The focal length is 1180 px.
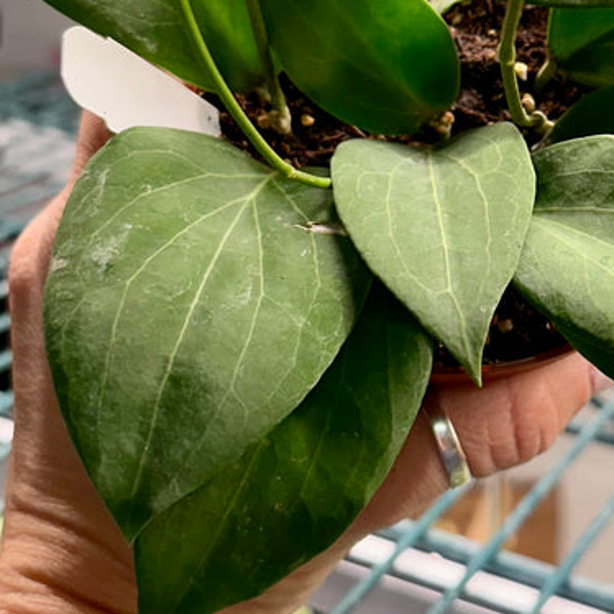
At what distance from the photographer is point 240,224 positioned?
306 mm

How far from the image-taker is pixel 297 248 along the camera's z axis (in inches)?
12.0

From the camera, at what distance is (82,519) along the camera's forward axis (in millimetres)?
371

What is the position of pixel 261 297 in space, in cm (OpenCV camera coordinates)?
(-1, 0, 29)

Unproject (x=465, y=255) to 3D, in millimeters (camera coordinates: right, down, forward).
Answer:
(37, -12, 277)

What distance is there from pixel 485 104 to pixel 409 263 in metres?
0.12

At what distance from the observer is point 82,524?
1.22ft

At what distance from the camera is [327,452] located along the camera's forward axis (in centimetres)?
32

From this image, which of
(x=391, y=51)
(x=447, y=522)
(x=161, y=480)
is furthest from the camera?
(x=447, y=522)

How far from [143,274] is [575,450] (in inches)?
13.7

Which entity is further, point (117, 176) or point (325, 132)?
point (325, 132)

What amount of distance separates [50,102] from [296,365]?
95 centimetres

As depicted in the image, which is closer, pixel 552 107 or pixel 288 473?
pixel 288 473

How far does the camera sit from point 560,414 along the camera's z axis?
376 millimetres

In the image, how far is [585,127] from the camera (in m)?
0.34

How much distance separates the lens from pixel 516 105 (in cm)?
34

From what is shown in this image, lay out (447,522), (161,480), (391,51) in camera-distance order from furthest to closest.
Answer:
(447,522) → (391,51) → (161,480)

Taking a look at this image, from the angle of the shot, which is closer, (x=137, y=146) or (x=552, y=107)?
(x=137, y=146)

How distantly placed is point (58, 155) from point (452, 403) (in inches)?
28.3

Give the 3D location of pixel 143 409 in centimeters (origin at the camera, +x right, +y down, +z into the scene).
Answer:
(-4, 2, 27)

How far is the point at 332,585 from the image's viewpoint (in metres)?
0.53

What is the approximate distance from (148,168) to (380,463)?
96mm

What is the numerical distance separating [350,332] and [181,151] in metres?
0.07
